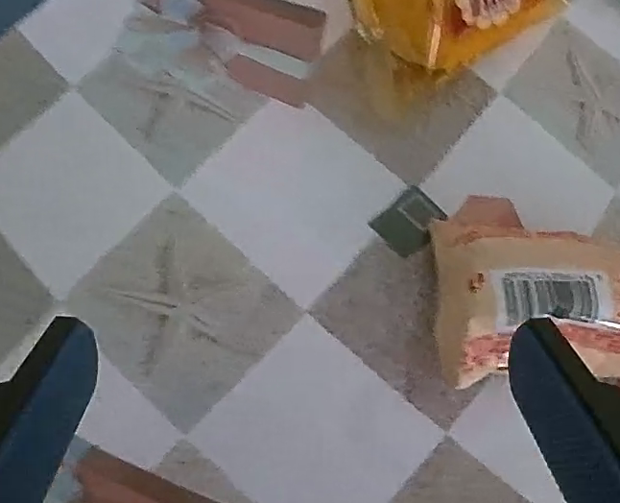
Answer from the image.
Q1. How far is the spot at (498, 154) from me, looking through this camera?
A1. 226 millimetres

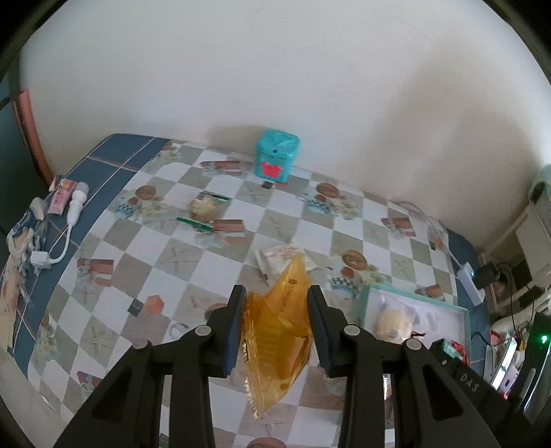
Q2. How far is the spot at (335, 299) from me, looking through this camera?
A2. 311 millimetres

